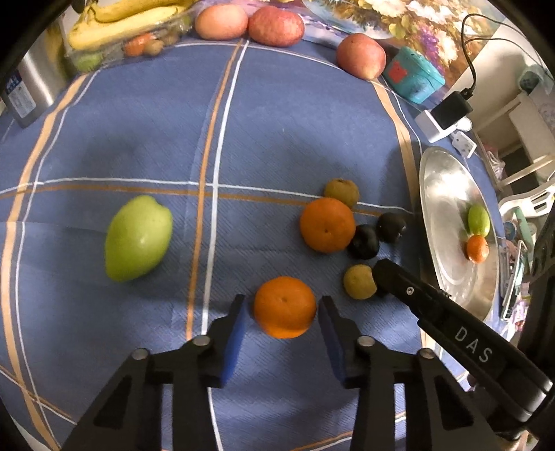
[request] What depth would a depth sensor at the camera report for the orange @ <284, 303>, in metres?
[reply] 0.108
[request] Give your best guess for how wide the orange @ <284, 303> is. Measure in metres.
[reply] 0.034
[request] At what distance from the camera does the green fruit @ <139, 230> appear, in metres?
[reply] 0.095
